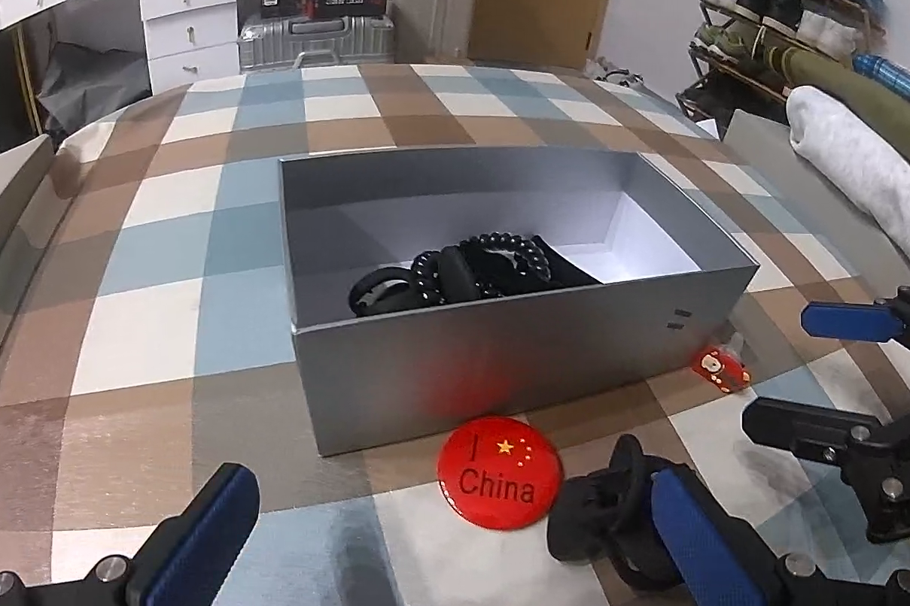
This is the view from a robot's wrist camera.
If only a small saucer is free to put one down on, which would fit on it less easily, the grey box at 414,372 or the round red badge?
The grey box.
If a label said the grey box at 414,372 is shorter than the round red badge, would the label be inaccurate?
Yes.
